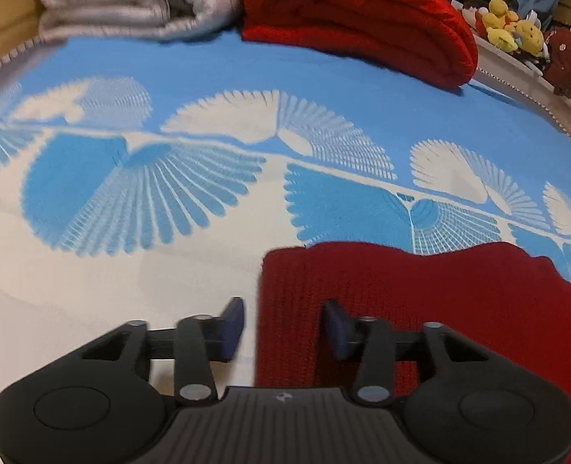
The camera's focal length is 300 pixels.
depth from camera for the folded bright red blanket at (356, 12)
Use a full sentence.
In this image, the depth of the folded bright red blanket at (356, 12) is roughly 19.2 inches.

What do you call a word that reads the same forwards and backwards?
It is called a palindrome.

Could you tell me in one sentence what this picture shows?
Black gripper fingers are held over a dark red cloth on a blue and white patterned sheet, with more folded fabric and some yellow toys behind.

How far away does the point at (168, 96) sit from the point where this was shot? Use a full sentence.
The photo places the point at (168, 96) at a depth of 14.1 inches.

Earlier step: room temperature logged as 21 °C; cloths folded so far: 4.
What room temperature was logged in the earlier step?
21 °C

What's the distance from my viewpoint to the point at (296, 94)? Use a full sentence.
Relative to the camera, the point at (296, 94) sits at a depth of 16.2 inches.

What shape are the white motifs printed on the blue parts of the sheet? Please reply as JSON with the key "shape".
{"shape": "fan or seashell"}

